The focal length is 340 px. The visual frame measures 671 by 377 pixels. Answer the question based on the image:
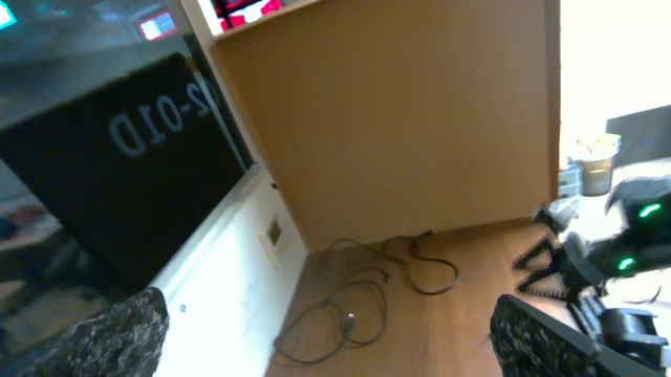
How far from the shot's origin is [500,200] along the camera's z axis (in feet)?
3.46

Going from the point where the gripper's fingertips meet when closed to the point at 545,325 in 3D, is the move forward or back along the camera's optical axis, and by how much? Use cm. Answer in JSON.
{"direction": "back", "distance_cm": 2.1}

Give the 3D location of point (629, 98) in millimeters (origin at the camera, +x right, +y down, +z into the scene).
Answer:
(1987, -611, 2279)

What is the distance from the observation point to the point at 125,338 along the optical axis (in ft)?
0.25

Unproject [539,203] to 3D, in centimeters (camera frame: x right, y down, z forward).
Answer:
(62.4, 4.5, 103.7)

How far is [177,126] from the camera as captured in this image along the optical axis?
0.83 m

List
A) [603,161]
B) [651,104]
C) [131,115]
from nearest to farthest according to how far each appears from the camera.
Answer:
[131,115], [603,161], [651,104]

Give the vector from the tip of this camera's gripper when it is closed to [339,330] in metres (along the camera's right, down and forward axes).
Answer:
(0.009, 0.350, 0.827)

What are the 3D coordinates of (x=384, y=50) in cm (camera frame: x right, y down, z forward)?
(12.5, -35.9, 87.9)

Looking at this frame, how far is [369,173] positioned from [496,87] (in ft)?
1.40

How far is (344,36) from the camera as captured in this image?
34.60 inches

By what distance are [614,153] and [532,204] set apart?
1.63 metres

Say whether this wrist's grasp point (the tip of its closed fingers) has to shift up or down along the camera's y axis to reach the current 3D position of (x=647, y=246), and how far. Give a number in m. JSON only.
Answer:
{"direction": "down", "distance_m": 0.041}

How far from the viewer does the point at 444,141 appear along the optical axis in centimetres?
98.5

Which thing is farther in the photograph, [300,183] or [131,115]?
[300,183]

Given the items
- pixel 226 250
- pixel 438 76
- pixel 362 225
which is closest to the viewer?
pixel 226 250

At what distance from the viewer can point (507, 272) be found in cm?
90.5

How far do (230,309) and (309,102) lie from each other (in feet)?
1.96

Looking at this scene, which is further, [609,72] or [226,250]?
[609,72]

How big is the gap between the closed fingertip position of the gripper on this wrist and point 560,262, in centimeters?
48.1

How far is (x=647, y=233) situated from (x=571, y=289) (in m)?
0.11

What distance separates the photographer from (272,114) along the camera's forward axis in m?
1.04

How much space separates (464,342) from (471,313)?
85 millimetres

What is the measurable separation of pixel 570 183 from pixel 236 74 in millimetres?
2225

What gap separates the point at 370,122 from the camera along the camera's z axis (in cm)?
98.9

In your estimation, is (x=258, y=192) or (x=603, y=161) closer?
(x=258, y=192)

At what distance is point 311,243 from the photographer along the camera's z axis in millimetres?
1282
